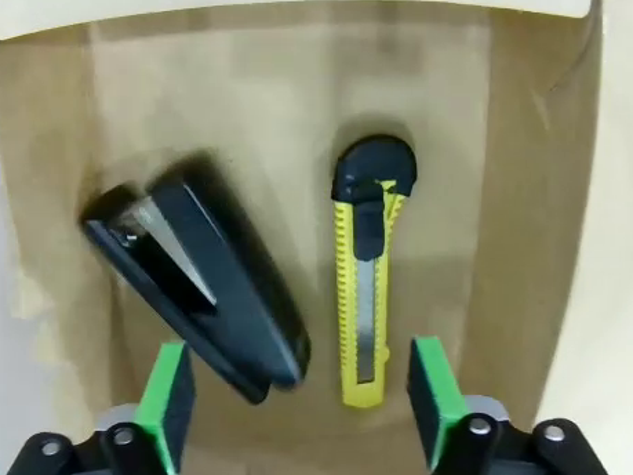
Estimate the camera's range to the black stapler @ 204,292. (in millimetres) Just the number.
206
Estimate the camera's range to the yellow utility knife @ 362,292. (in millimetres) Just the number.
234
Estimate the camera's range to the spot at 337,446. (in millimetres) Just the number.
270
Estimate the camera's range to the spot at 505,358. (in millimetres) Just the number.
212
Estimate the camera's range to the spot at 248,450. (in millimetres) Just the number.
266
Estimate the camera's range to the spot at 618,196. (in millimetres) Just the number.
142
